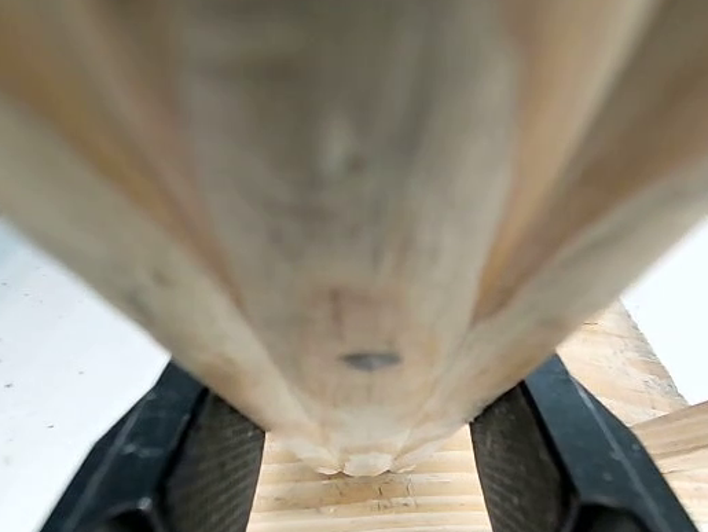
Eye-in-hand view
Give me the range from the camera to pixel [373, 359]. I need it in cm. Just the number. 5.6
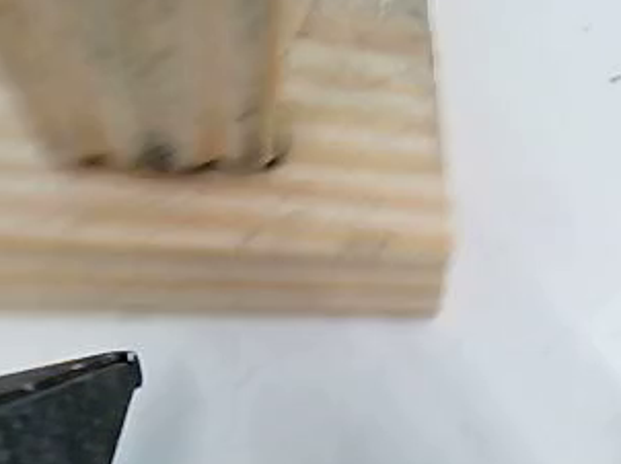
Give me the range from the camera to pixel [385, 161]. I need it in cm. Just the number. 12.8
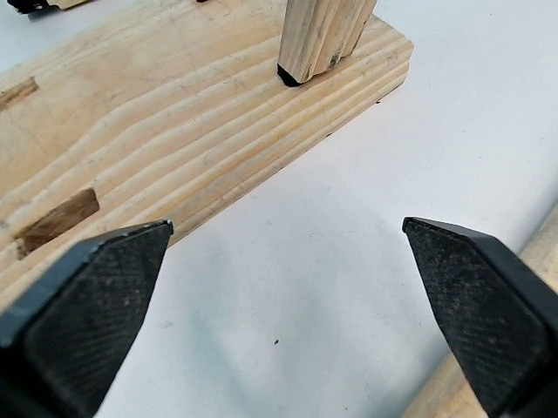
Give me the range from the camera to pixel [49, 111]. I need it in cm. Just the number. 13.5
